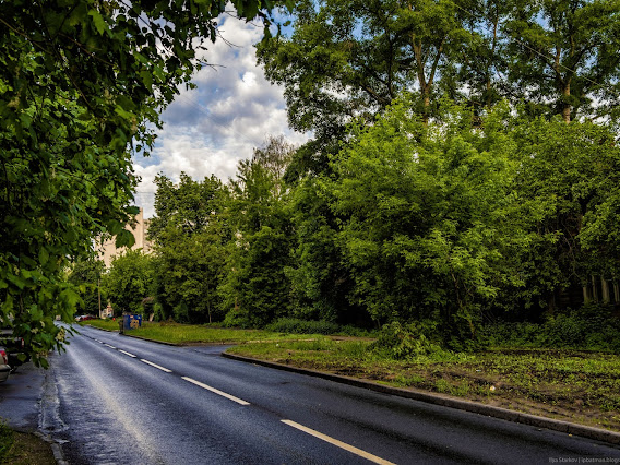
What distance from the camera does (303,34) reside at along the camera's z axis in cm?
2883

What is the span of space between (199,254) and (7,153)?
1669 inches

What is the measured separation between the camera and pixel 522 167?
74.9 ft

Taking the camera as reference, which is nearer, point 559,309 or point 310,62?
point 559,309

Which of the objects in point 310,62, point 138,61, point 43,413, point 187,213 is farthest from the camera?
point 187,213

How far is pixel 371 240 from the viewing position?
14874mm

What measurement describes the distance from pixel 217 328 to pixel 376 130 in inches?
1085

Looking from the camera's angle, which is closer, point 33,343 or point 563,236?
point 33,343

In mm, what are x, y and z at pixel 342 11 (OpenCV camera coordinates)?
(2010, -13877, 29119)

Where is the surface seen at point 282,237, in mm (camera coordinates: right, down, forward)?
(-2071, 364, 34168)

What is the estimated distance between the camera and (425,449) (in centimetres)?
594

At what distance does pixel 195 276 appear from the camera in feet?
149

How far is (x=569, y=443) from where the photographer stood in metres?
6.22

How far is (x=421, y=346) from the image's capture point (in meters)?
13.9

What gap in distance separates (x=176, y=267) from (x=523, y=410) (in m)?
41.3

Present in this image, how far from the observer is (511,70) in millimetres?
31311

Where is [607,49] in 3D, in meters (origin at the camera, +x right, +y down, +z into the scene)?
(17.00, -10.46, 27.06)

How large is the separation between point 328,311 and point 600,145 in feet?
55.4

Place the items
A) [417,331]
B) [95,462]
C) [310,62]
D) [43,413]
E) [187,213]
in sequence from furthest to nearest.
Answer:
[187,213] > [310,62] > [417,331] > [43,413] > [95,462]

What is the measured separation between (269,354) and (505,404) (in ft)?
34.4

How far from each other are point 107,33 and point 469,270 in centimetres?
1265

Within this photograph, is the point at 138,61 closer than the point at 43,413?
Yes

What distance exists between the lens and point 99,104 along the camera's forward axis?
111 inches
